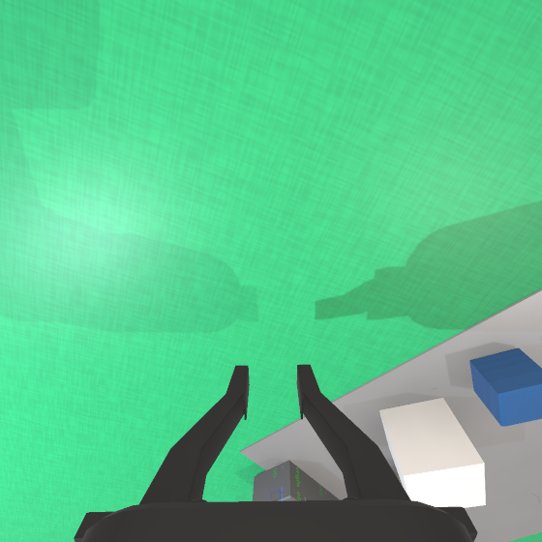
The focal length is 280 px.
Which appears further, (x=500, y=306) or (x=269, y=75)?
(x=500, y=306)

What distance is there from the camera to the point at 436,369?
17.0 centimetres

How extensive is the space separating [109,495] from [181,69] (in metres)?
0.327

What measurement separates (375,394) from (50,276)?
0.675 feet

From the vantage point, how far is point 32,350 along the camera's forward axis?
0.574 ft

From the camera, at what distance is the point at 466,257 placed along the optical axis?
0.140 m

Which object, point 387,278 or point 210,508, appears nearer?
point 210,508

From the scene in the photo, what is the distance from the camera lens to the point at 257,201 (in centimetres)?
13.1

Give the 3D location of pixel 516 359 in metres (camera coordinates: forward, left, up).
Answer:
(0.155, -0.137, -0.049)

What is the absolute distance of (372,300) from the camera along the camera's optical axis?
152mm

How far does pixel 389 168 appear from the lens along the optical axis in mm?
123

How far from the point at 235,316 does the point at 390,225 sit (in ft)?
0.311

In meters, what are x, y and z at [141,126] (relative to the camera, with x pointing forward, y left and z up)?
(0.118, 0.055, 0.062)

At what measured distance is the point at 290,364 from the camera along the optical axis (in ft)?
0.570

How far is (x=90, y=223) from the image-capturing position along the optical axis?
0.138 metres

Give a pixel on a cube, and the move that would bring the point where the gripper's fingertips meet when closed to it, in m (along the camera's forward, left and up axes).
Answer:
(434, 455), offset (0.031, -0.090, -0.056)

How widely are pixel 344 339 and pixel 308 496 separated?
13.5 centimetres

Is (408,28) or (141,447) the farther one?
(141,447)
